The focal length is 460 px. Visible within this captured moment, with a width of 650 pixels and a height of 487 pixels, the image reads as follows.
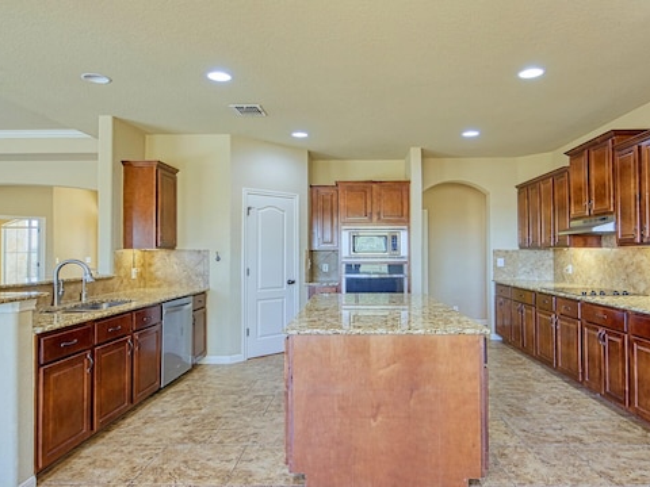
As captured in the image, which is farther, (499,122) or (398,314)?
(499,122)

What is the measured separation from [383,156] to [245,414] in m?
3.98

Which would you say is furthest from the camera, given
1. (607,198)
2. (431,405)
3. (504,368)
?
(504,368)

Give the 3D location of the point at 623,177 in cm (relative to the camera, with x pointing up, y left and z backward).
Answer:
(55, -252, -374)

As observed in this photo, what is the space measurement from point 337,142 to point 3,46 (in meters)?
3.34

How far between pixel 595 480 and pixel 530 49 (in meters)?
2.60

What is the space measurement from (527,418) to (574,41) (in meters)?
2.63

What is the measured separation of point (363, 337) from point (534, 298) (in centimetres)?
330

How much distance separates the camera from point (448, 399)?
2.32 m

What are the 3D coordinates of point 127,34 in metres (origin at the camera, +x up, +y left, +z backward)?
(1.26, 1.18, -2.85)

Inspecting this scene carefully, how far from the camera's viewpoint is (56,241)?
28.3 ft

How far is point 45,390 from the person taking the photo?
261 centimetres

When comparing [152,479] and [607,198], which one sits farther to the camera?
[607,198]

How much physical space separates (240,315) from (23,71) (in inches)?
121

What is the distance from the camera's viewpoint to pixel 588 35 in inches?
106

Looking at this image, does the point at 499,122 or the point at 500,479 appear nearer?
the point at 500,479

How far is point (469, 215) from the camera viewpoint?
7.22 m

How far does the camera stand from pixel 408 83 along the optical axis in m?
3.56

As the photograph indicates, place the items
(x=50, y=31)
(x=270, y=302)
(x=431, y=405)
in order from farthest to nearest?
(x=270, y=302) > (x=50, y=31) > (x=431, y=405)

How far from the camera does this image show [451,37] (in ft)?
9.08

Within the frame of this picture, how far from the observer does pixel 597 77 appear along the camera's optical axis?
337 cm

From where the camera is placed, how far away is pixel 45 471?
108 inches

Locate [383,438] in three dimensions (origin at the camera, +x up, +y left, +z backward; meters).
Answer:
(-1.00, -0.30, -2.34)
